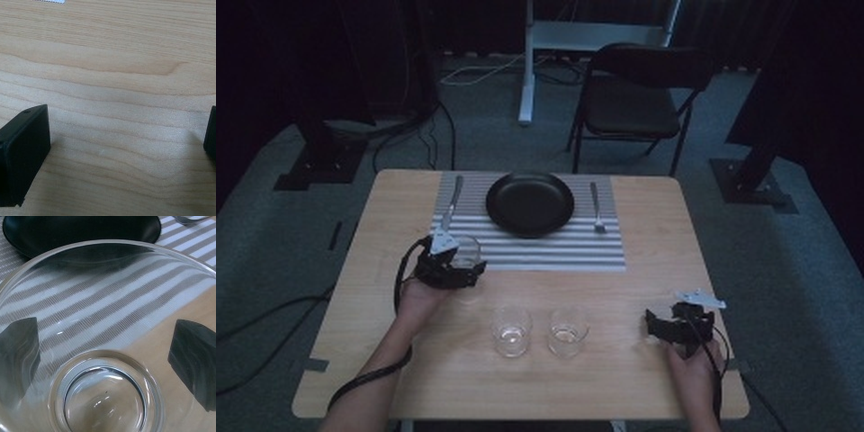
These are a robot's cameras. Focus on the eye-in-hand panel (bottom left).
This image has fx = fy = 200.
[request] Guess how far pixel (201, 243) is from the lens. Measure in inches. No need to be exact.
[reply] about 11 inches
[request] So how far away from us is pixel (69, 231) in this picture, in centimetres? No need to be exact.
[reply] about 28 centimetres
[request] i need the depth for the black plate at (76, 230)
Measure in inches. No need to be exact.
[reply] about 11 inches
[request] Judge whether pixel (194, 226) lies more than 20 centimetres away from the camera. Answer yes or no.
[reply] yes
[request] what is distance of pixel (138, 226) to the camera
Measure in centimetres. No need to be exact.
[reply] about 29 centimetres
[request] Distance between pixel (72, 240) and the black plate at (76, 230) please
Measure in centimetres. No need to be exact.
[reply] about 3 centimetres
